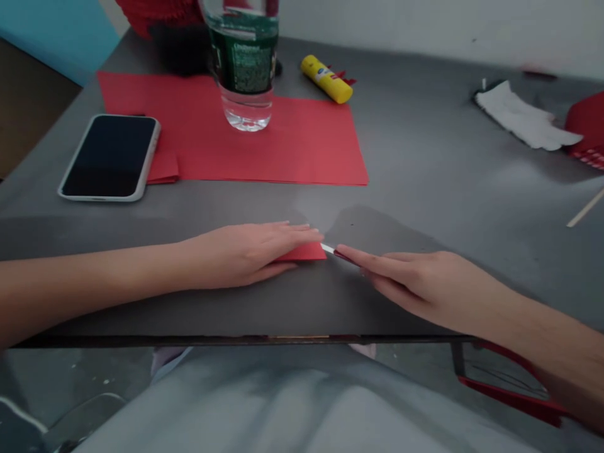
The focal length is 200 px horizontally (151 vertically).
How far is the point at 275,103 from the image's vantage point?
30.8cm

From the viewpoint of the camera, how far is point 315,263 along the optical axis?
21.2 cm

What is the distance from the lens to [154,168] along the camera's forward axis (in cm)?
21.7

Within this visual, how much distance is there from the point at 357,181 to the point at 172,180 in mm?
233

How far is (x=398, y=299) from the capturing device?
16.6 centimetres

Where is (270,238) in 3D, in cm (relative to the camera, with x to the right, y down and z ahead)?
(-2.7, 1.3, 16.7)

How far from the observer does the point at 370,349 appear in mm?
439

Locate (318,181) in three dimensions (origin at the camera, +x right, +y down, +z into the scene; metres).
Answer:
(0.020, -0.079, 0.263)

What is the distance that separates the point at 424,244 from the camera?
263mm

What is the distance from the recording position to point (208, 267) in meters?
0.141

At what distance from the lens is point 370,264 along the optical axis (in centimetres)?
18.0

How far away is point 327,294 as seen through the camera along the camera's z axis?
206mm

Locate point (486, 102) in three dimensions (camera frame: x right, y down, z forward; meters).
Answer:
(0.346, -0.309, 0.407)
